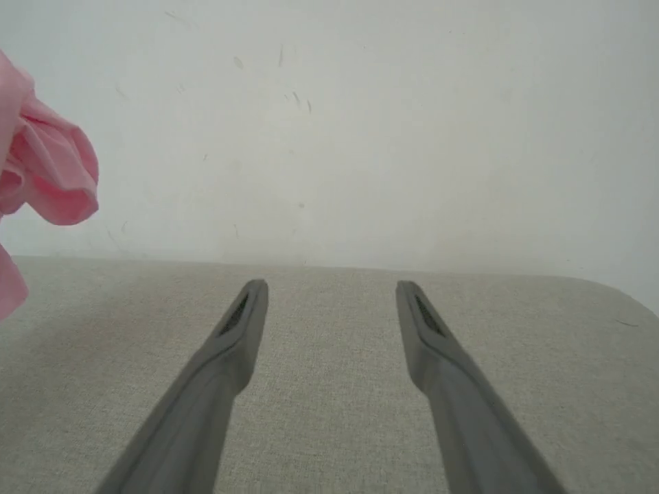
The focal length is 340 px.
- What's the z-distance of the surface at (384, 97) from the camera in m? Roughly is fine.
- approximately 0.48 metres
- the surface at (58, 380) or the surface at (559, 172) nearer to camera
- the surface at (58, 380)
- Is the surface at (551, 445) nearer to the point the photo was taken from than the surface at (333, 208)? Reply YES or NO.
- YES
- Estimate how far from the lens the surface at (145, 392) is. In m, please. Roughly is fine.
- approximately 0.25 metres
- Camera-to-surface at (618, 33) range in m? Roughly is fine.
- approximately 0.41 metres
